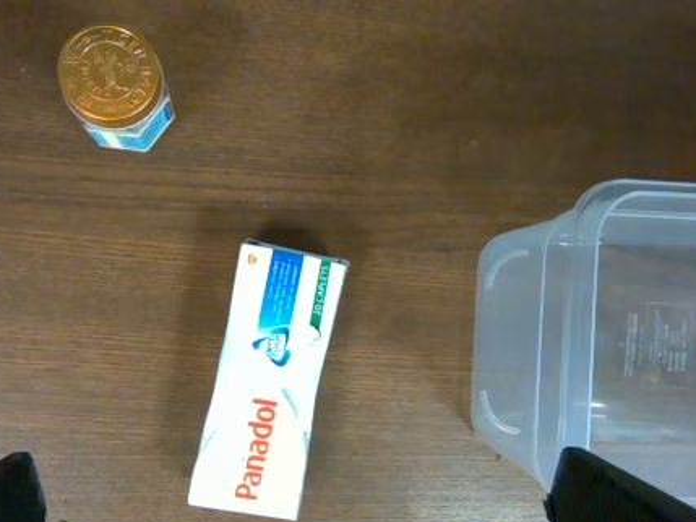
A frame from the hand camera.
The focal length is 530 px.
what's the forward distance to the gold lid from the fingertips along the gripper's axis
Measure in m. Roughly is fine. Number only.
0.15
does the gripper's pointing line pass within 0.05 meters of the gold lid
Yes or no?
no
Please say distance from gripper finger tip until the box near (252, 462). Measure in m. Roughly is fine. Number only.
0.15
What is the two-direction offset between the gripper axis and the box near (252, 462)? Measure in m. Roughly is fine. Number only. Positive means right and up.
-0.02, -0.10
